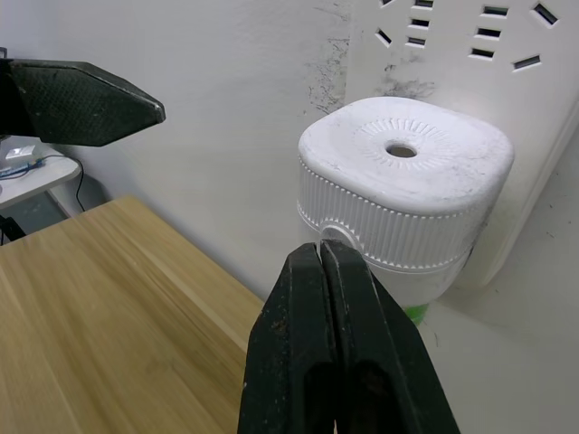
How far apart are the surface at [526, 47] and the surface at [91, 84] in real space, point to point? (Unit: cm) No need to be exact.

15 cm

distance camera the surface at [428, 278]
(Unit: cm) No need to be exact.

11 cm

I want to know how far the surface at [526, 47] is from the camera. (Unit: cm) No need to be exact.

12 cm

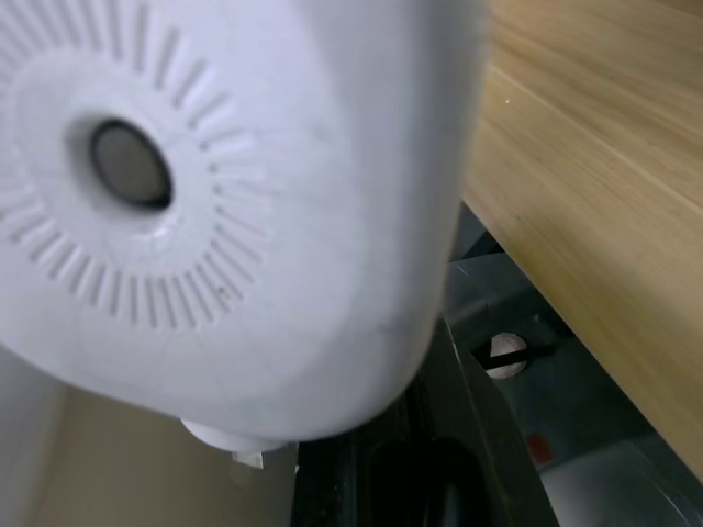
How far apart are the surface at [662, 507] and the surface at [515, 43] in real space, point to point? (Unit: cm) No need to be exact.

38 cm

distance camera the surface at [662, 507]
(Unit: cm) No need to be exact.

32 cm

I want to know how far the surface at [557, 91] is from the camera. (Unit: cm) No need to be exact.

32 cm

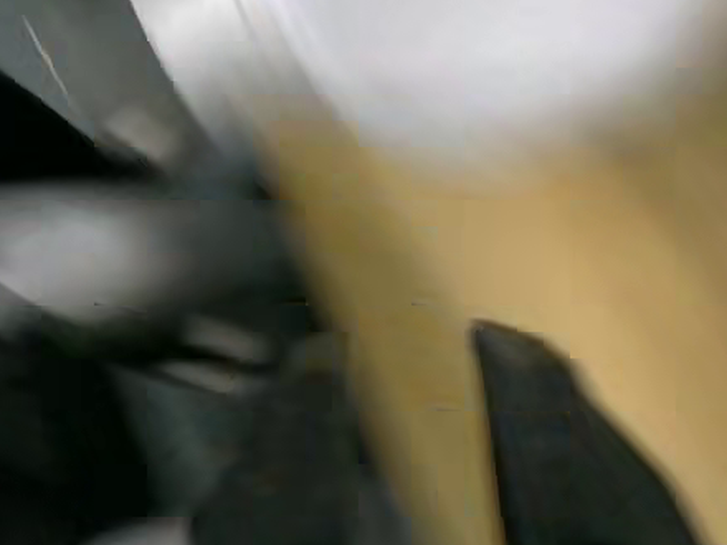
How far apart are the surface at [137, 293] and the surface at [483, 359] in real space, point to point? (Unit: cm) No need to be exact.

41 cm

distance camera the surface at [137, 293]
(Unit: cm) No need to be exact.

45 cm

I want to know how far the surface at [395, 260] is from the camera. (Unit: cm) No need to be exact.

30 cm

